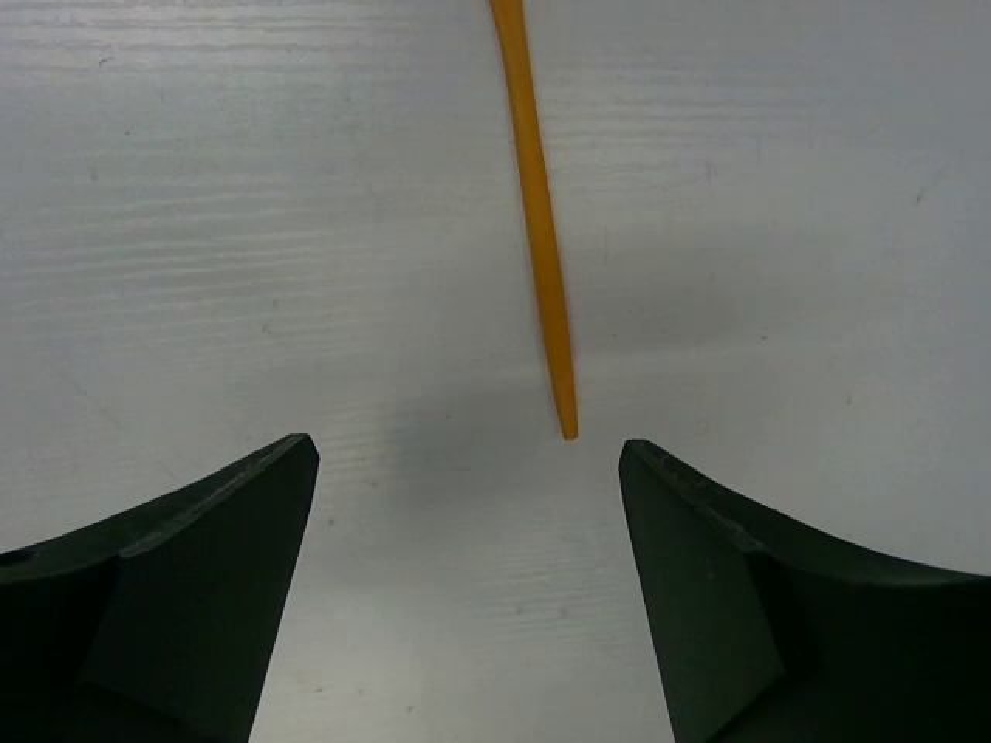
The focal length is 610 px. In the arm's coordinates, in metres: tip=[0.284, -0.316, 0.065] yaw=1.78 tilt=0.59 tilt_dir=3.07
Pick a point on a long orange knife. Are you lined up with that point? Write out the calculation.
Long orange knife: at (534, 208)
Spot straight below the gripper: (447, 392)
Offset right in the image ≈ 0.025 m
Offset up in the image ≈ 0.056 m
Image right, in the arm's axes = (cos(yaw), sin(yaw)) = (cos(1.78), sin(1.78)) = (-0.208, 0.978)
Image up, in the arm's axes = (-sin(yaw), cos(yaw)) = (-0.978, -0.208)
Move = offset right * image right + offset up * image up = 0.025 * (-0.208, 0.978) + 0.056 * (-0.978, -0.208) = (-0.060, 0.013) m
Target = tip + move = (0.284, -0.316) + (-0.060, 0.013) = (0.224, -0.303) m
Length of the move = sqrt((-0.060)^2 + 0.013^2) = 0.061 m
Lined up (within 0.02 m)? 0.061 >= 0.02, so no
